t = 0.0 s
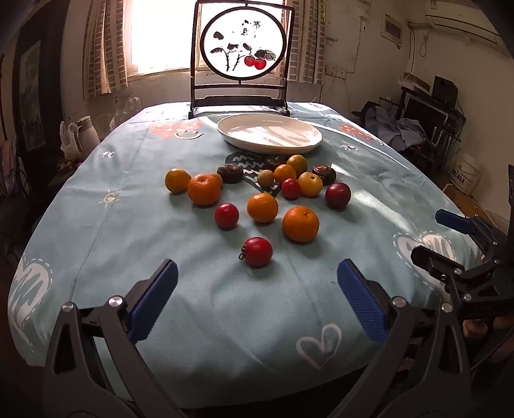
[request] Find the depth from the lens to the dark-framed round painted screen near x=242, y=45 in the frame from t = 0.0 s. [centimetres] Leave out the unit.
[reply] 51.5
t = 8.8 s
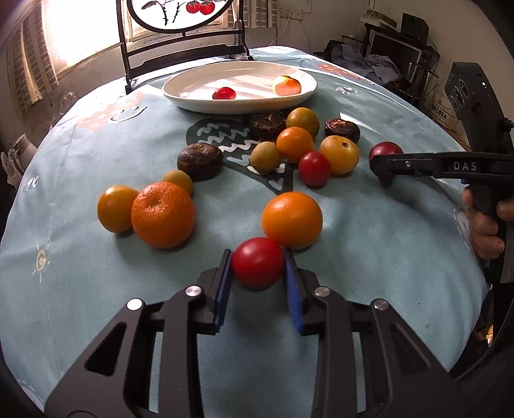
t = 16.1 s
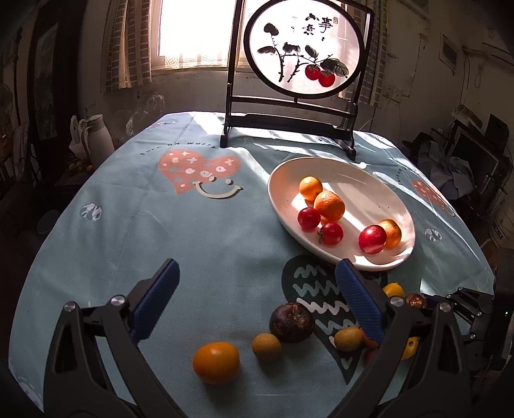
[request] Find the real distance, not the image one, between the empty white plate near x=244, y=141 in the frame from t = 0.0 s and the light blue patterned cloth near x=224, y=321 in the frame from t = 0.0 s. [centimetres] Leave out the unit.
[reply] 31.3
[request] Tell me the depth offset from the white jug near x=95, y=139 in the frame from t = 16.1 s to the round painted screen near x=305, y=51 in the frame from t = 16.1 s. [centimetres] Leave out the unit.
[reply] -26.7
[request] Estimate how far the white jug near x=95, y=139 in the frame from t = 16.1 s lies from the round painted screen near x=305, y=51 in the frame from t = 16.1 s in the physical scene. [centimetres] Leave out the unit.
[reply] 89.4
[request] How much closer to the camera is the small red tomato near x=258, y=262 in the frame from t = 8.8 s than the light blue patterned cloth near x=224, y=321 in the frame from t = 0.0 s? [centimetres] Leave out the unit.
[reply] 4.2
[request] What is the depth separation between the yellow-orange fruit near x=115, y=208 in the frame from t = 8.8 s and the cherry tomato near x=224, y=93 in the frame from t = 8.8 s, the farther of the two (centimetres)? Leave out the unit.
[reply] 11.0
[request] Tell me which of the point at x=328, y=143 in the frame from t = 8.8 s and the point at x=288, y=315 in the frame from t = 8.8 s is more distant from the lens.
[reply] point at x=328, y=143 in the frame from t = 8.8 s
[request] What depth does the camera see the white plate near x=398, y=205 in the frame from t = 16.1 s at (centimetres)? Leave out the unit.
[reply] 30.0
